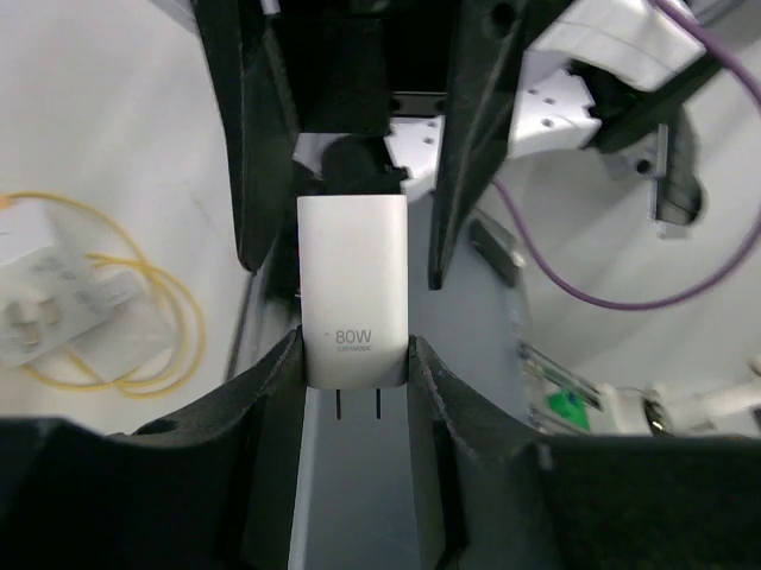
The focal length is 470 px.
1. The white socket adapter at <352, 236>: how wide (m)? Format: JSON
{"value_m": 0.030}
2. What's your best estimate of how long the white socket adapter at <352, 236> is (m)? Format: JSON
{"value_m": 0.055}
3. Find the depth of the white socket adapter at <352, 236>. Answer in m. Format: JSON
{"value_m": 0.129}
